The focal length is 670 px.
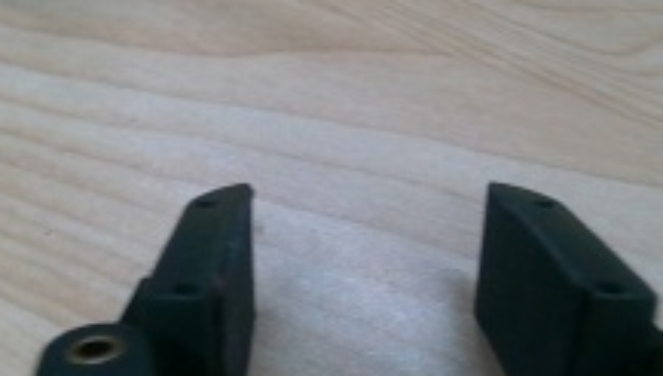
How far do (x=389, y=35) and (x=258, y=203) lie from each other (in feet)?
0.162

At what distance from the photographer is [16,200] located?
12.2cm

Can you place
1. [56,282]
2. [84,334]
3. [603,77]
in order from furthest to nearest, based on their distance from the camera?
[603,77] > [56,282] > [84,334]

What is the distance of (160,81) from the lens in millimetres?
138

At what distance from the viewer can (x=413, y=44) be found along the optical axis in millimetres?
143

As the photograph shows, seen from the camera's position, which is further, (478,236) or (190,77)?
(190,77)

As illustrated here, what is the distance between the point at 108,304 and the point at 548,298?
0.237 ft

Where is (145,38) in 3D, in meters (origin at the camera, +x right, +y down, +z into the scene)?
(-0.041, -0.032, 0.145)

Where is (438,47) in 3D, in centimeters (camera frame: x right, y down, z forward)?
(2.2, -3.0, 14.2)

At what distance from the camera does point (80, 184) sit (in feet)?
0.407

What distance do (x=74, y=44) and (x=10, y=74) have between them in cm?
1.5

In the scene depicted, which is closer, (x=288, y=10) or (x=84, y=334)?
(x=84, y=334)

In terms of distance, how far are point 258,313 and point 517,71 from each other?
0.240 ft

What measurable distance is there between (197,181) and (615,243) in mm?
76

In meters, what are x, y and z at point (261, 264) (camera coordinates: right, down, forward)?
(-0.012, 0.013, 0.115)

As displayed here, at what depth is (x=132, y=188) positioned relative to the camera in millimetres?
124

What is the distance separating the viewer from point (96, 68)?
14.0 centimetres

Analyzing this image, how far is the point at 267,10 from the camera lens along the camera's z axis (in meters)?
0.149

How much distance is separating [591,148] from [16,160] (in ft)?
0.363

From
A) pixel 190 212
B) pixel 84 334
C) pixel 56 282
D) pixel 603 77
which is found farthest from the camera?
pixel 603 77

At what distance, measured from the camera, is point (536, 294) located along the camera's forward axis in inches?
3.10

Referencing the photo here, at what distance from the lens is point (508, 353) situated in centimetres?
8.8

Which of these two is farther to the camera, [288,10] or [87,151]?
[288,10]
